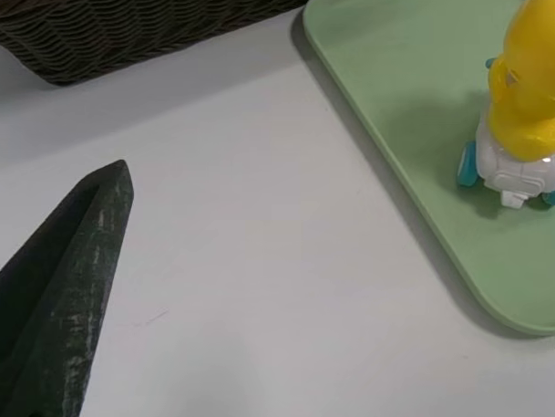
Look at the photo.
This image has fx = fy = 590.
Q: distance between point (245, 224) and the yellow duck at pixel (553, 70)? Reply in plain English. The distance of point (245, 224) from the yellow duck at pixel (553, 70) is about 7in.
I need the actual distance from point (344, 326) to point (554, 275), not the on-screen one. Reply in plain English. A string stretched from point (344, 326) to point (554, 275) would measure 4in.
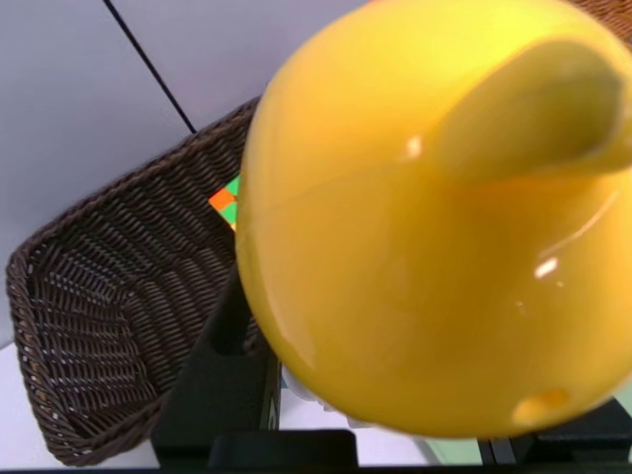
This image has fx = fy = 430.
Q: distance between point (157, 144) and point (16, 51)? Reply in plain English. The distance of point (157, 144) from point (16, 51) is about 4in.
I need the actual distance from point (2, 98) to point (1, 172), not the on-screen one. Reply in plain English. A string stretched from point (2, 98) to point (1, 172) would measure 2in.
